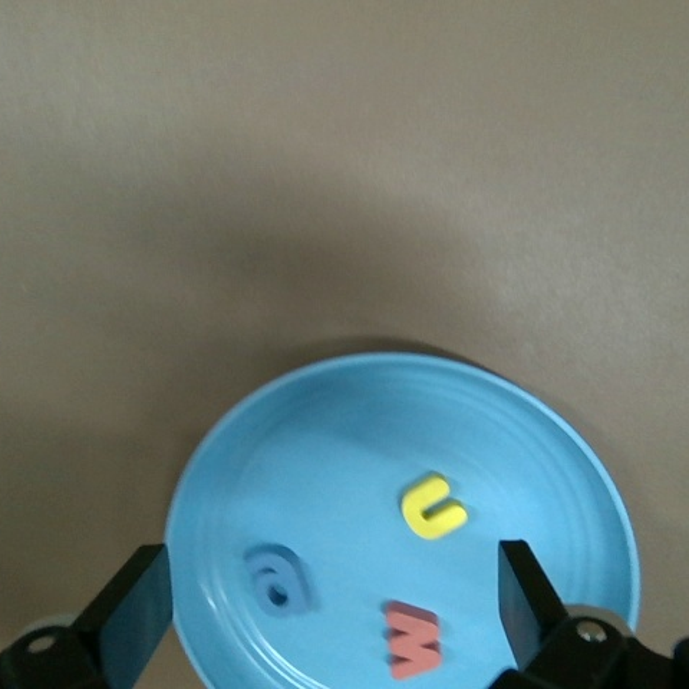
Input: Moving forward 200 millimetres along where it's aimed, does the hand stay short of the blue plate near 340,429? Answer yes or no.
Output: no
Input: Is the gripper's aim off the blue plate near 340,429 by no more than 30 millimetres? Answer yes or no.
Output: yes
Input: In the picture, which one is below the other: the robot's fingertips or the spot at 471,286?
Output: the robot's fingertips
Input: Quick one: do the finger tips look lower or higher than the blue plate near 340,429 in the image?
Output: lower
